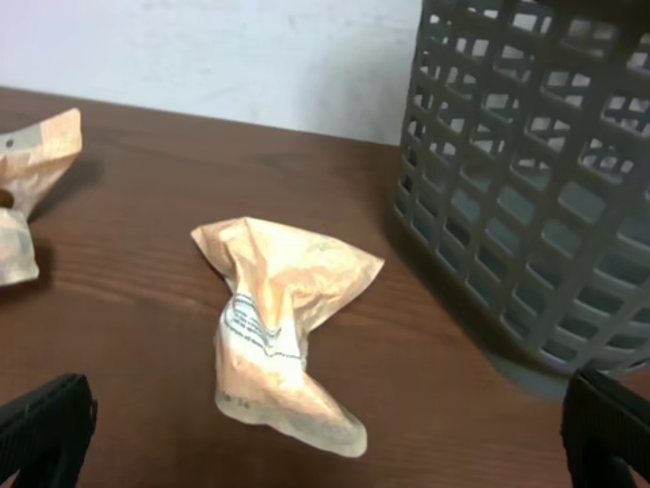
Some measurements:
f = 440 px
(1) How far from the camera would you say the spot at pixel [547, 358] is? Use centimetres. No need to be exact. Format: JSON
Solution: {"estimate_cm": 28}
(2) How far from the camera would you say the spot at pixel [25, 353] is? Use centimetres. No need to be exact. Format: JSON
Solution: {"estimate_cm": 25}
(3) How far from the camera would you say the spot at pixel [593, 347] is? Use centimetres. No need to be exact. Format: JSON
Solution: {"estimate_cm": 26}
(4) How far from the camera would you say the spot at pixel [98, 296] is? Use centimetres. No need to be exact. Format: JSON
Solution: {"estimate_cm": 30}
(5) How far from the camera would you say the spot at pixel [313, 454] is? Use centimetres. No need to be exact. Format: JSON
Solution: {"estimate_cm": 24}
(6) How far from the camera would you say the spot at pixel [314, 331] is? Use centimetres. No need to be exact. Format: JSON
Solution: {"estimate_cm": 31}
